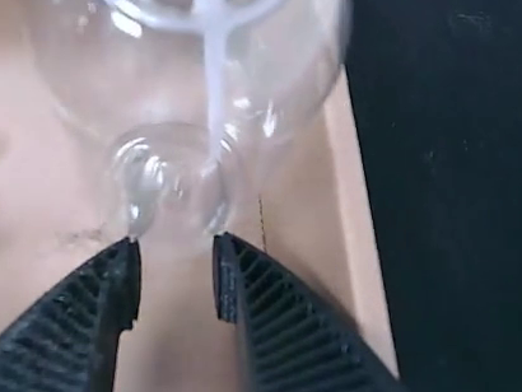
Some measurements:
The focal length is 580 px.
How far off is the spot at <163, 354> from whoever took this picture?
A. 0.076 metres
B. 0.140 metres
B. 0.140 metres
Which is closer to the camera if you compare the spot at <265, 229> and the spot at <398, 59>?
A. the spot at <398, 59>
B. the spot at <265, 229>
B. the spot at <265, 229>
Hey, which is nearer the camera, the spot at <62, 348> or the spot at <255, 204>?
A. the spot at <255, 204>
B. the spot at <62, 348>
B. the spot at <62, 348>
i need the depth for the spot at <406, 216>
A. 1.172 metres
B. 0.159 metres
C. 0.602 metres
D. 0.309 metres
B. 0.159 metres
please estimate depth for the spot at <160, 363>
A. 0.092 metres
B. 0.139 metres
B. 0.139 metres
